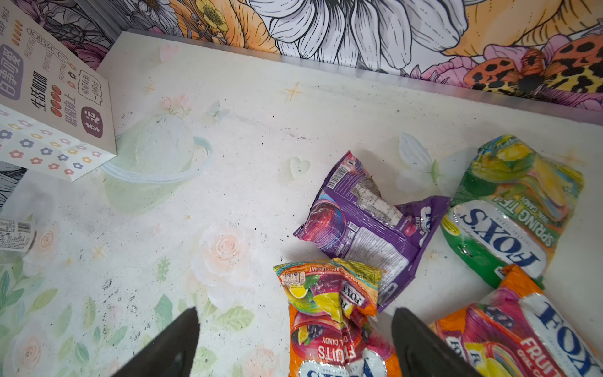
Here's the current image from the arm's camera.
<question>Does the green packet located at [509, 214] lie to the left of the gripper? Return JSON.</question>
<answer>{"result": false}</answer>
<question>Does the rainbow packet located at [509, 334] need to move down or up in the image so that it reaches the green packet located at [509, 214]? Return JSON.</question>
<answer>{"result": "up"}</answer>
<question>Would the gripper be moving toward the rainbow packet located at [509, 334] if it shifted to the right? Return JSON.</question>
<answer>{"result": true}</answer>
